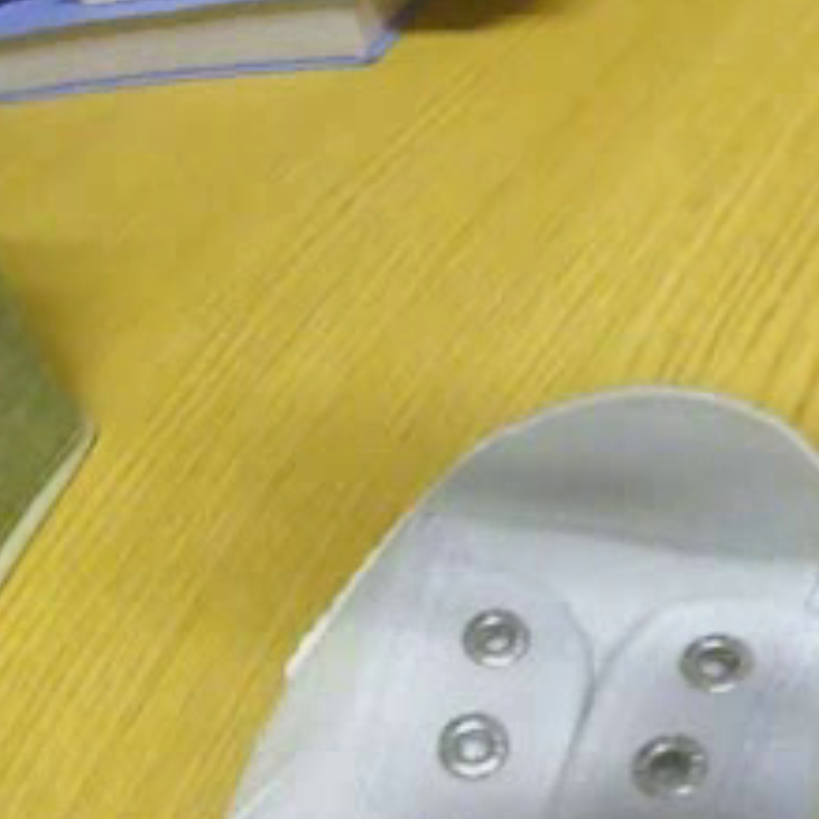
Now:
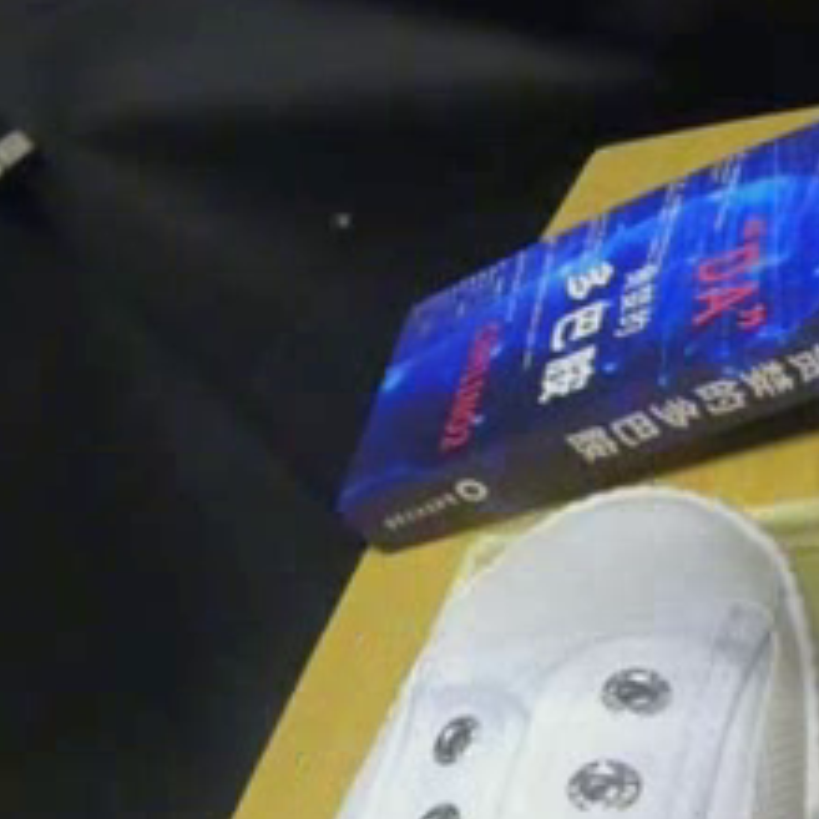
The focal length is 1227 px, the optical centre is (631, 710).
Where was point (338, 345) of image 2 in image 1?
out of view
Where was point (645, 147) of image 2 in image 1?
out of view
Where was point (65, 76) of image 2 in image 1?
out of view
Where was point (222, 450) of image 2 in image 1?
out of view
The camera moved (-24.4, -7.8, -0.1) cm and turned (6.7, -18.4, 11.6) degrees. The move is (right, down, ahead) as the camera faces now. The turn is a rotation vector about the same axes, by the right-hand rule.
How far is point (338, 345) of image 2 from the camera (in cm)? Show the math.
In image 1: out of view, so can't triangulate
Estimated depth ≈ 96.3 cm
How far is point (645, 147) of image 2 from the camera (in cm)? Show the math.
In image 1: out of view, so can't triangulate
Estimated depth ≈ 75.8 cm
